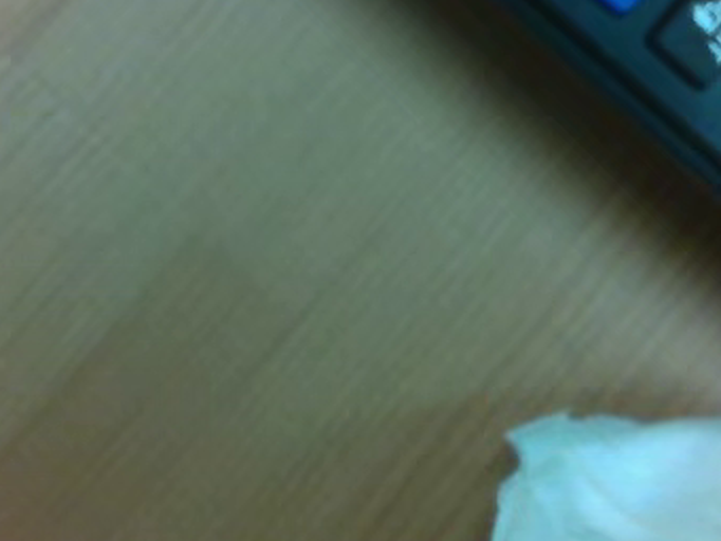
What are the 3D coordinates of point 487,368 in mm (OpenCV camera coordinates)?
(15, 12, 152)

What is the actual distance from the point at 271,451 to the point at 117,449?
0.018 m

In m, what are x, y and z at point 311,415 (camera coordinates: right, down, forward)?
(-0.006, 0.017, 0.148)

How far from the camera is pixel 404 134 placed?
0.486 feet

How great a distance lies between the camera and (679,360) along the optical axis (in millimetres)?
157

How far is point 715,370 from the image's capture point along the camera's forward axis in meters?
0.158

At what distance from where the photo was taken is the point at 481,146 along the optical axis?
0.150m

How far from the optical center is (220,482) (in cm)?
14.7

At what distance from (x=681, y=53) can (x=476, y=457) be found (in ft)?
0.172

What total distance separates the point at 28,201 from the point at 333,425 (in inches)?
1.71

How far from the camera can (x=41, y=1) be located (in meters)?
0.139

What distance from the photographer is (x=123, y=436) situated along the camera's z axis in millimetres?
144

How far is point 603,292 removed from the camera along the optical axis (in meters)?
0.154

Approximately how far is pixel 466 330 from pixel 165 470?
39 mm

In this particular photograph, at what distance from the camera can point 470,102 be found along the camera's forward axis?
0.490 feet

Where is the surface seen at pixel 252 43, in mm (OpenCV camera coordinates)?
(-12, -26, 144)

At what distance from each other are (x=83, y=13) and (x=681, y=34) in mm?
65
